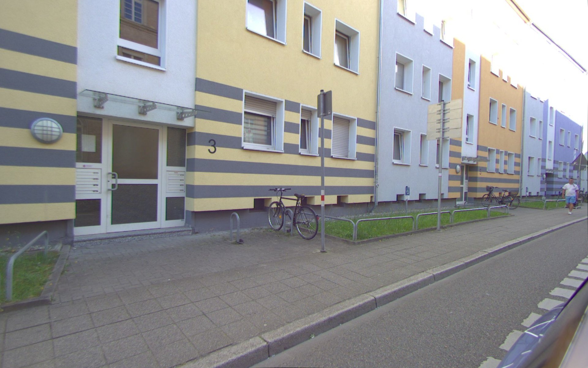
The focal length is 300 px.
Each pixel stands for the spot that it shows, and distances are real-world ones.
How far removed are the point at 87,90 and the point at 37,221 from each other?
2.25 metres

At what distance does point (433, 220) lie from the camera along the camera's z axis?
30.9ft

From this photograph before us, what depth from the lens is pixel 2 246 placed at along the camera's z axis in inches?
183

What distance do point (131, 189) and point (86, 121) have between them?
4.67 ft

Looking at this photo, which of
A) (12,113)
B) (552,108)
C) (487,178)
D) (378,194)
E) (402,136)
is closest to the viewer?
(12,113)

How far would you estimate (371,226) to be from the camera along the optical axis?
25.3 feet

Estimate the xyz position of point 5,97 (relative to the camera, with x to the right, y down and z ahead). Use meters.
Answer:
(-4.26, -1.20, 4.55)

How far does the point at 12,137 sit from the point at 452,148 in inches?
609

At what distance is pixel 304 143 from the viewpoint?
30.9 ft

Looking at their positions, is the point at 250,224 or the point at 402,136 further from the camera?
the point at 402,136

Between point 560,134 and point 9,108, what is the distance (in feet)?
112

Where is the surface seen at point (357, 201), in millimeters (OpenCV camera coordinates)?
(2305, 675, 10344)

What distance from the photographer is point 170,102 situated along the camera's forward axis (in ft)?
20.3

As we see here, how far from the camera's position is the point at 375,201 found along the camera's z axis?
11.2 meters

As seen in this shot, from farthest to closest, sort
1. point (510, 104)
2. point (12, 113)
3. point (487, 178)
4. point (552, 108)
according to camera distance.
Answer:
1. point (552, 108)
2. point (510, 104)
3. point (487, 178)
4. point (12, 113)

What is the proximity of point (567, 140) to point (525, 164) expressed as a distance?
31.5 ft

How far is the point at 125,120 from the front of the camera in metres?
6.00

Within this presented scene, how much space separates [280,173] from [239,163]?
1242mm

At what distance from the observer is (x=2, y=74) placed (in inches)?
177

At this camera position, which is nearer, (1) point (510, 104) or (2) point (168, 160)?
(2) point (168, 160)

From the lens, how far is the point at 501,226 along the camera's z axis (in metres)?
9.43

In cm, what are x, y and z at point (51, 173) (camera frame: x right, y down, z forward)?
(-388, -11, 495)

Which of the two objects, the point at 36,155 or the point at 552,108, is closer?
the point at 36,155
